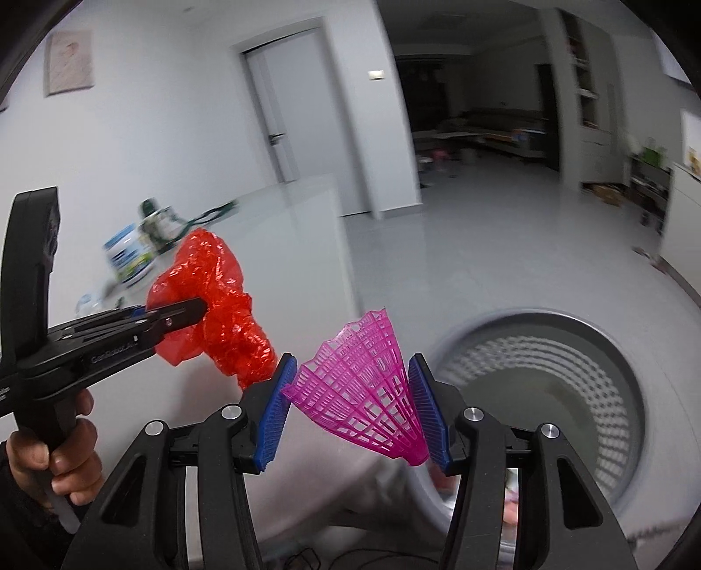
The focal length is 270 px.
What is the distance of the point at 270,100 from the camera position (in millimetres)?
1904

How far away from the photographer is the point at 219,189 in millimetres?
1577

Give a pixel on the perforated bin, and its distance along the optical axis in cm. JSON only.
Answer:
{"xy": [547, 394], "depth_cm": 28.2}

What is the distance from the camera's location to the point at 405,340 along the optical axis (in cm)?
122.5

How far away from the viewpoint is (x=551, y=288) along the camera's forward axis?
1.22 meters

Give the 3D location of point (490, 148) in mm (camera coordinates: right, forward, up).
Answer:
(2618, 3991, 2825)

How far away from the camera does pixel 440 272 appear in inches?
61.51

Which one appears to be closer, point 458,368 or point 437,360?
point 437,360

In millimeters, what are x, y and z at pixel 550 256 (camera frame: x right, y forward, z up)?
(1330, 1426, 288)

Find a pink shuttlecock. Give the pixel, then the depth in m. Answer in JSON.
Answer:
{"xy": [363, 386], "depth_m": 0.108}

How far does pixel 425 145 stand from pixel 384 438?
521.2 cm

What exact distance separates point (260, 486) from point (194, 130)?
72.42 inches

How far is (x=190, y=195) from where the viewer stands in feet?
4.22

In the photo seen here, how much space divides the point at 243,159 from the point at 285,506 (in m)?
2.24

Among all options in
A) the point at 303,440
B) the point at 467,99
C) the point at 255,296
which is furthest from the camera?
the point at 467,99

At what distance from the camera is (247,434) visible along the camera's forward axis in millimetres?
69

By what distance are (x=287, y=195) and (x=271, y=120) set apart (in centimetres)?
184.7

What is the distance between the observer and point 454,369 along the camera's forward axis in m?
0.28
